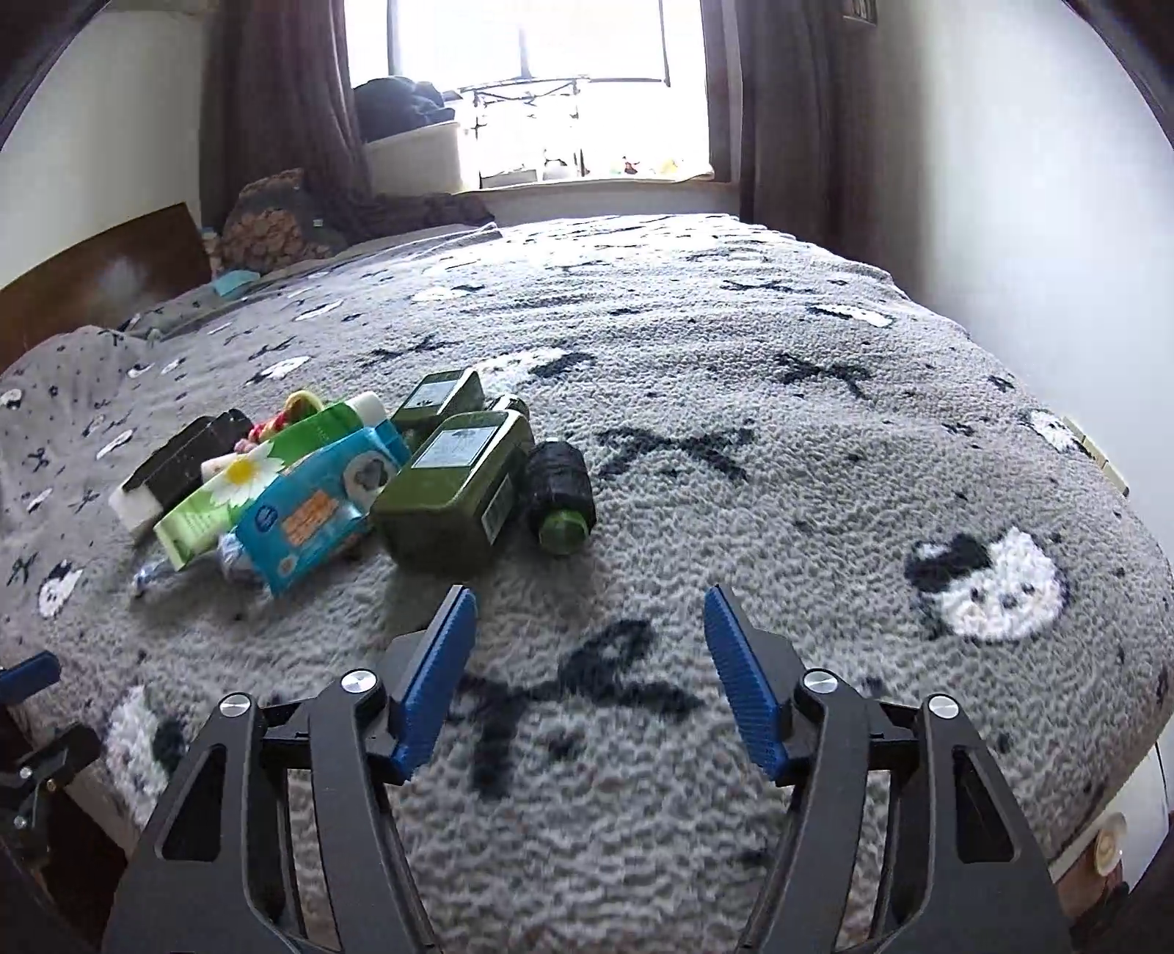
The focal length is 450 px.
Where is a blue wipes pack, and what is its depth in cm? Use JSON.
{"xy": [312, 507], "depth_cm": 17.9}
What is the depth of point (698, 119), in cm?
130.5
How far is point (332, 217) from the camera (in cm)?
129.1
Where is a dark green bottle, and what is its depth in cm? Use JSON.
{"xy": [459, 489], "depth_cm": 16.1}
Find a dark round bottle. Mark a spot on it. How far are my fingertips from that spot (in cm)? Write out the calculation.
Where the fingertips would meet: at (589, 607), depth: about 12.9 cm
Dark round bottle: at (560, 489), depth: about 16.6 cm
Forward = object depth - fingertip depth = 16.6 - 12.9 = 3.7 cm
Right of the fingertips: about -1.0 cm
Down from the fingertips: about -3.4 cm
Distance = sqrt(forward^2 + right^2 + down^2) = sqrt(3.7^2 + (-1.0)^2 + (-3.4)^2) = 5.1 cm
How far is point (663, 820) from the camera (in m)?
0.092
